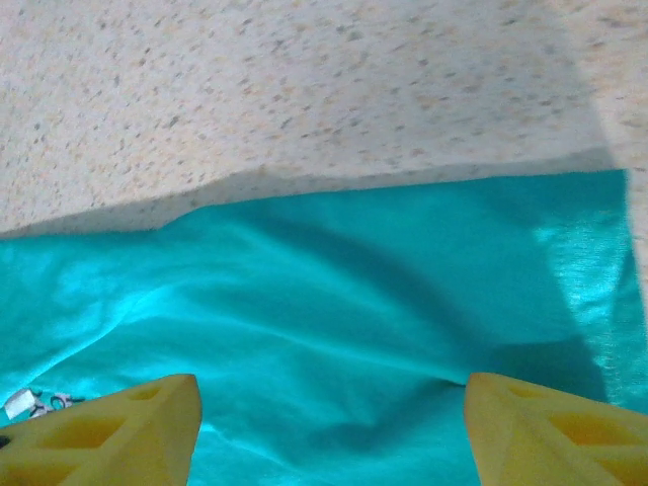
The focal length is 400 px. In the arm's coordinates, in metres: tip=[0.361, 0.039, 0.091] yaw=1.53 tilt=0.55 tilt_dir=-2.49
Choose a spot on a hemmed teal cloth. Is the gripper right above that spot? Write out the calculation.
Hemmed teal cloth: pixel (331, 319)
Going straight down, the gripper lands at: (397, 323)
Offset right in the image ≈ -0.028 m
Offset up in the image ≈ 0.000 m
Image right, in the arm's axes = (cos(yaw), sin(yaw)) = (cos(1.53), sin(1.53)) = (0.041, 0.999)
Image up, in the arm's axes = (-sin(yaw), cos(yaw)) = (-0.999, 0.041)
Move = offset right * image right + offset up * image up = -0.028 * (0.041, 0.999) + 0.000 * (-0.999, 0.041) = (-0.001, -0.028) m
New position = tip + move = (0.361, 0.039) + (-0.001, -0.028) = (0.360, 0.011) m
Distance to move = sqrt((-0.001)^2 + (-0.028)^2) = 0.028 m
Lined up (within 0.02 m)? 0.028 >= 0.02, so no
